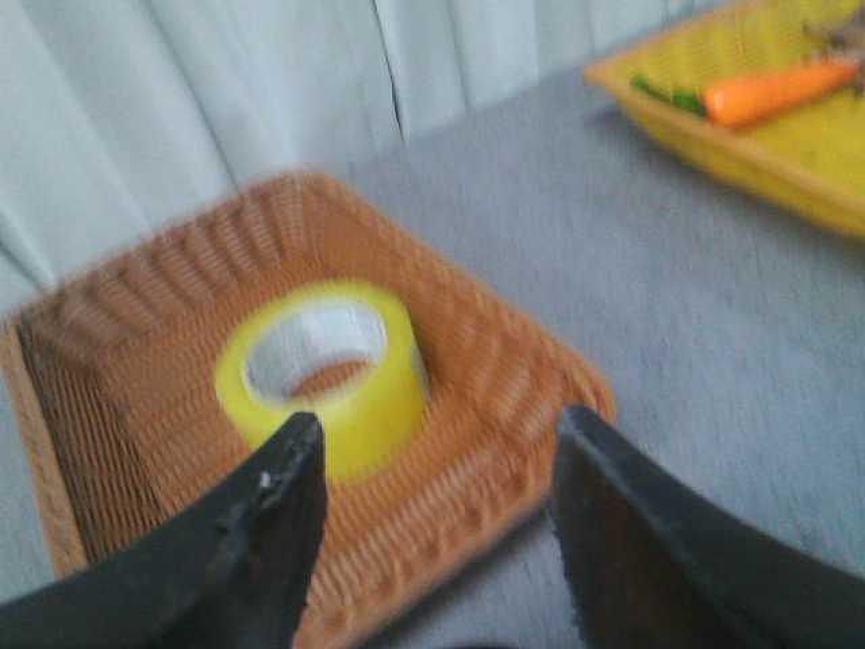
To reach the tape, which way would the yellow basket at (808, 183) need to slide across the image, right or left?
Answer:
Left
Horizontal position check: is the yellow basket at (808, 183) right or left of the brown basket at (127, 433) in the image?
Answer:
Right
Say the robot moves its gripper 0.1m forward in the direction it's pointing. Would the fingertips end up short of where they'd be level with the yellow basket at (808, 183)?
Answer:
Yes
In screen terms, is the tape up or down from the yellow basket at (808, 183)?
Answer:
Down
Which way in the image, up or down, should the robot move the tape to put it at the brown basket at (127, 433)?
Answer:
Down
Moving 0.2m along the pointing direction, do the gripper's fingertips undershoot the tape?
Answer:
Yes
